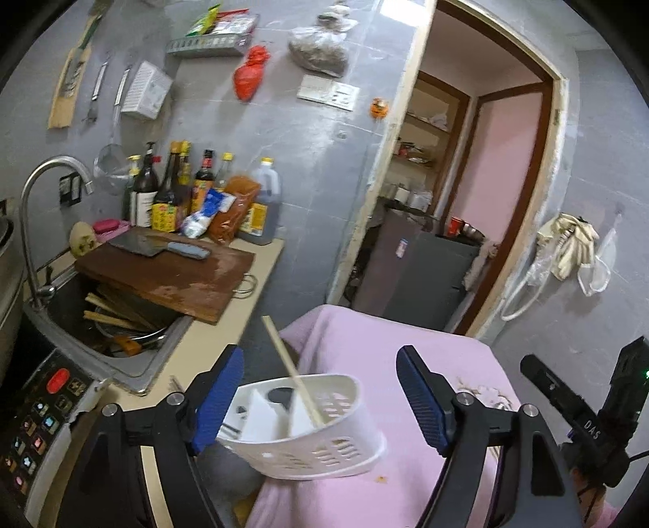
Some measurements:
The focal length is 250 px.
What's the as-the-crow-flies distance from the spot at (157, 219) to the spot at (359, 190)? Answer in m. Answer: 0.597m
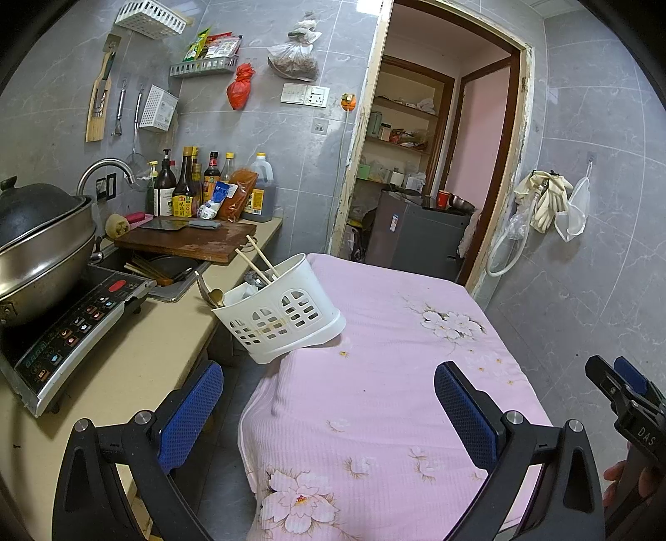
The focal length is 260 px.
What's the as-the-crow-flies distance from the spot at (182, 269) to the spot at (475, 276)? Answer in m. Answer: 1.202m
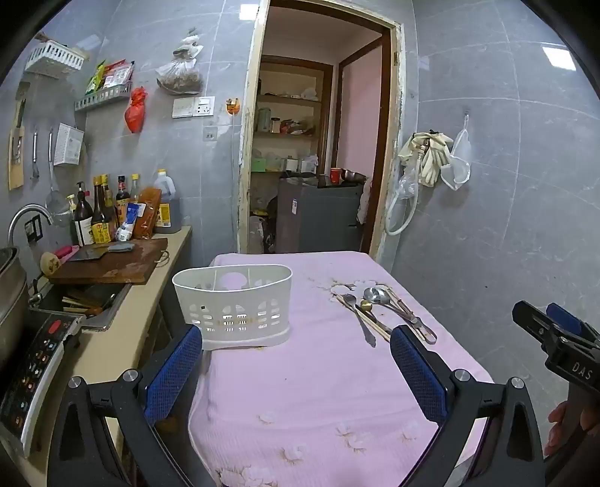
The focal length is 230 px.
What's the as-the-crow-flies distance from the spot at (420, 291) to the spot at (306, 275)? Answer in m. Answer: 0.737m
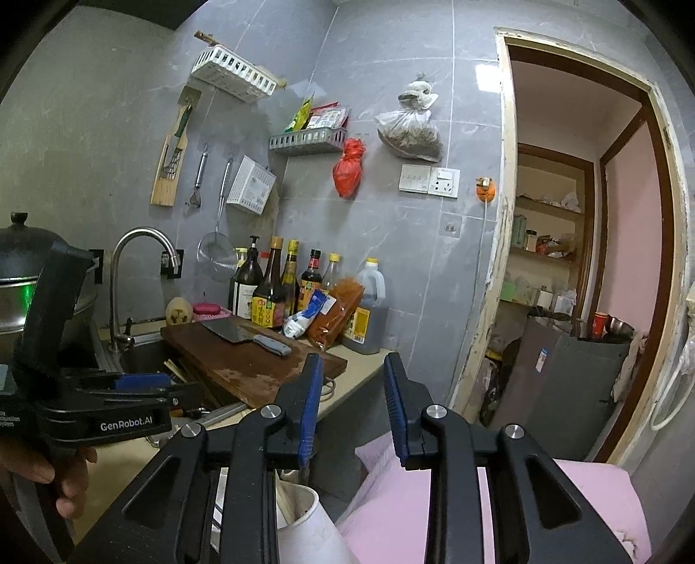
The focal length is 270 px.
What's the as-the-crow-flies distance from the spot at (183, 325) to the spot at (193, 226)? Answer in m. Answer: 0.287m
